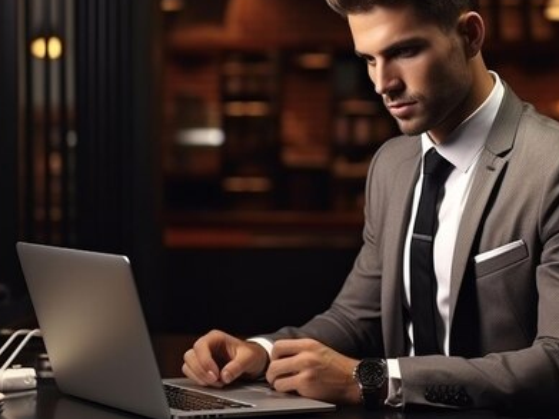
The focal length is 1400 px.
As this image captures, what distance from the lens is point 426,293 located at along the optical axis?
2.46 metres

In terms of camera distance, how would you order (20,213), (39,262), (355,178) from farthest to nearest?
(355,178) > (20,213) > (39,262)

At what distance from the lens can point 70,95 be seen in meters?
7.31

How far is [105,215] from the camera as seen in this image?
16.8ft

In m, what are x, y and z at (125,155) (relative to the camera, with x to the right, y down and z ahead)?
(-0.60, -0.21, 5.48)

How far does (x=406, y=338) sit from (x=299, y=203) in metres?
10.00

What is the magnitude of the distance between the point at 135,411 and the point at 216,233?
8987 mm

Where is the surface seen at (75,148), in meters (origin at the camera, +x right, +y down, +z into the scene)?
(-0.70, -0.21, 4.78)

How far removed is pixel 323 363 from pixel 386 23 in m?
0.58

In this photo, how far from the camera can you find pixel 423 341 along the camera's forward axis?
2469mm

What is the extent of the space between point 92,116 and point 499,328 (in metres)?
2.78

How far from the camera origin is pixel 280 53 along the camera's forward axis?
1261 centimetres

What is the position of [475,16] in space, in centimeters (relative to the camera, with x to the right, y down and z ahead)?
(34, -33, 242)

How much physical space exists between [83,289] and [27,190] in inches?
77.9

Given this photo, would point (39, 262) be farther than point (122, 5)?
No

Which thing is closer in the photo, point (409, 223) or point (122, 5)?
point (409, 223)

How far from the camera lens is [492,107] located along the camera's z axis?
2.47 m

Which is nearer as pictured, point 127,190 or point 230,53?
point 127,190

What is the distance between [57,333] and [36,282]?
3.6 inches

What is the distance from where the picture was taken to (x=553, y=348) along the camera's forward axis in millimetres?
2175

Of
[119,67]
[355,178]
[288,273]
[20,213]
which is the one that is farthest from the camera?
[355,178]

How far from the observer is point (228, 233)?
11.2 meters

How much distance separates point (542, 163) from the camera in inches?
92.7
